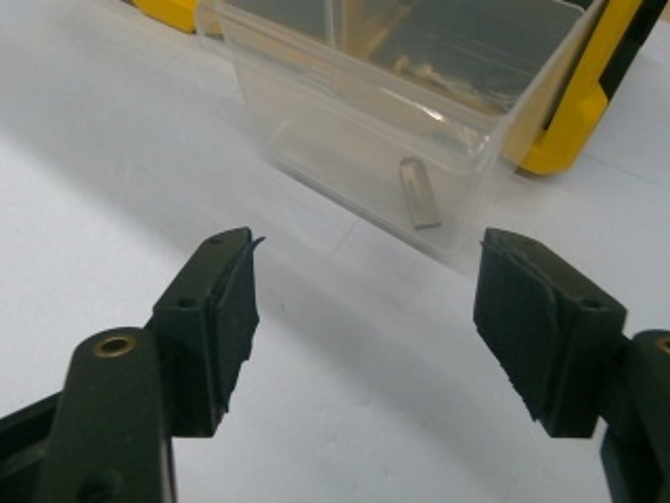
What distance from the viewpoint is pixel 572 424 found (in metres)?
0.081

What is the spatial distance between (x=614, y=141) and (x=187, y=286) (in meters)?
0.262

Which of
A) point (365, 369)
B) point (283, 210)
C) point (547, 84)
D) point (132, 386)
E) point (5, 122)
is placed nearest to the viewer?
point (132, 386)

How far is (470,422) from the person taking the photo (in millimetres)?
181

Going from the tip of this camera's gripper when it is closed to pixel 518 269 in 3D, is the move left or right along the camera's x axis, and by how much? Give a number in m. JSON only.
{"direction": "right", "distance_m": 0.029}

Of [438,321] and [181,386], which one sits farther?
[438,321]

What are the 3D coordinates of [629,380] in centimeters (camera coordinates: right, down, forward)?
(4.6, 2.0, 7.1)

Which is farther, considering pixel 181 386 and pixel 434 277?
pixel 434 277

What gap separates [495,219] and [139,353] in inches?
7.84

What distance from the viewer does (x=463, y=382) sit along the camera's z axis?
18.9cm

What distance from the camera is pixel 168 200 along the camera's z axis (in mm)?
245

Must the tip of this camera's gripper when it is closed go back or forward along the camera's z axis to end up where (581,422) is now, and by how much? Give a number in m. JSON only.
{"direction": "back", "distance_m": 0.032}

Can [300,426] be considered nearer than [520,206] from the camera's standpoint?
Yes

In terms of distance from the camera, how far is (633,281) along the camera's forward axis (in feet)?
0.691

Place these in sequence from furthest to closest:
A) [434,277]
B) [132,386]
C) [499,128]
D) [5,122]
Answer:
[5,122] → [434,277] → [499,128] → [132,386]

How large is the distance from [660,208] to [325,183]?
0.171 metres

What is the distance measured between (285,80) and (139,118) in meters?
0.150

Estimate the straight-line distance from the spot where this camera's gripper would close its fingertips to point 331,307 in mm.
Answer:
98

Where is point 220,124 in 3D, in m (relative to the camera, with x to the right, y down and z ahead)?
(-0.069, -0.077, 0.274)

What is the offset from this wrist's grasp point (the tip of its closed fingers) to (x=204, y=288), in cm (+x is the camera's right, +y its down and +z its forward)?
(-3.0, -0.2, -3.3)

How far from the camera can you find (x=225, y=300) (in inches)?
3.23

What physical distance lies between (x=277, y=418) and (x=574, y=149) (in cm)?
17.9

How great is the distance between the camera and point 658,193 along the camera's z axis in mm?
236

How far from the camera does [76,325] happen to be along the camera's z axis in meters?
0.208

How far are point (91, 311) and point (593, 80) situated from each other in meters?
0.242

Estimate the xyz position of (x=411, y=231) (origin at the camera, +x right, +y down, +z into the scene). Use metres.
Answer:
(0.035, -0.009, 0.207)

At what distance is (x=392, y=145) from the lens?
161 millimetres
